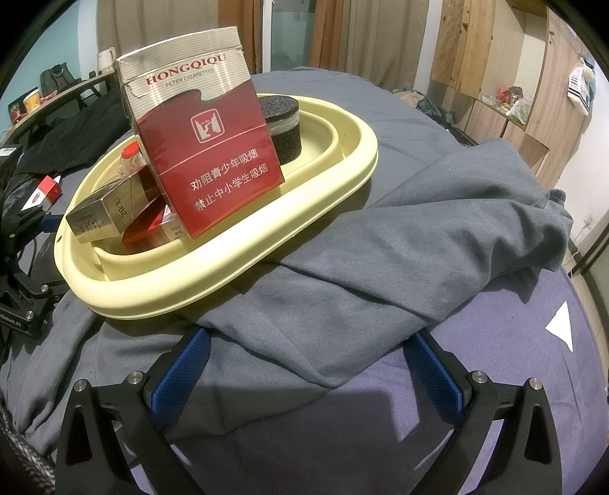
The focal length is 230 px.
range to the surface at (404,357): 11.7cm
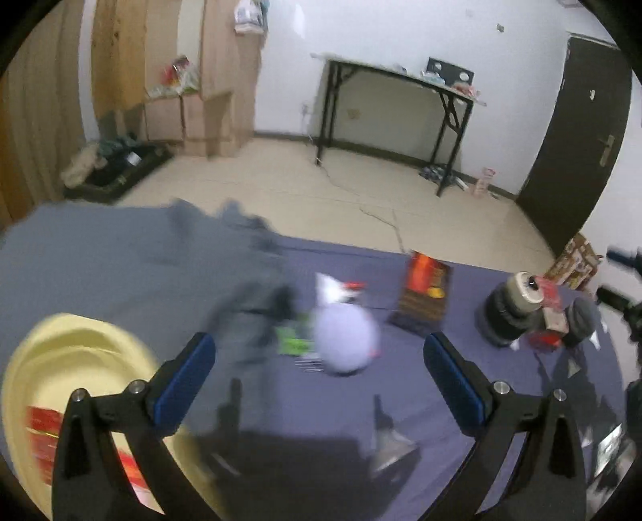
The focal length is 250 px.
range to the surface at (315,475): 14.7cm
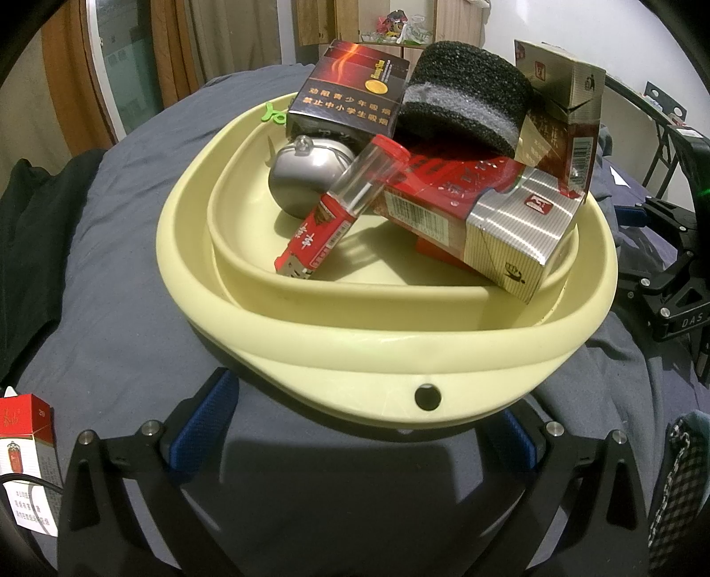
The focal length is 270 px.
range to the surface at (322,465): 9.3cm
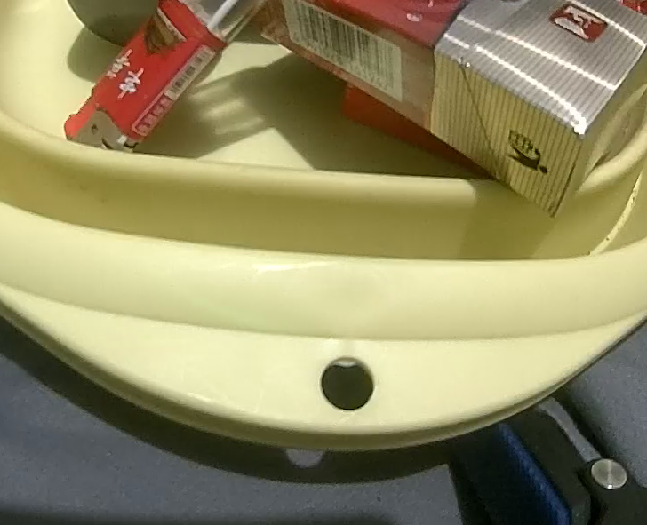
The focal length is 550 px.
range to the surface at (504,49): 9.6cm
